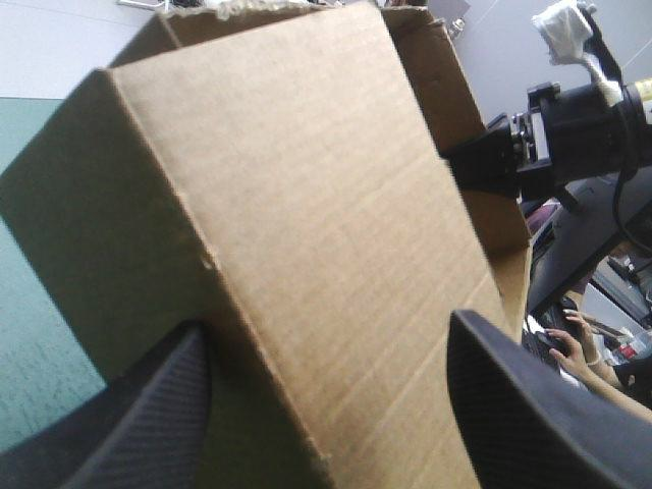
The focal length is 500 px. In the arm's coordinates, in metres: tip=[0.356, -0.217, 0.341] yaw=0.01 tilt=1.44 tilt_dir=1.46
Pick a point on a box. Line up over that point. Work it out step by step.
Box: at (246, 178)
Spot straight below the gripper: (307, 369)
Error right in the picture ≈ -0.038 m
Error up in the picture ≈ 0.024 m
Picture right, in the arm's axes = (cos(yaw), sin(yaw)) = (cos(0.01), sin(0.01)) = (1.000, 0.010)
Picture up, in the arm's axes = (-sin(yaw), cos(yaw)) = (-0.010, 1.000)
Move = error right × picture right + error up × picture up = -0.038 × (1.000, 0.010) + 0.024 × (-0.010, 1.000) = (-0.038, 0.024) m
Target = tip + move = (0.356, -0.217) + (-0.038, 0.024) = (0.318, -0.193) m
Length of the move = √((-0.038)² + 0.024²) = 0.045 m
Already lined up (within 0.02 m)? 0.045 ≥ 0.02, so no
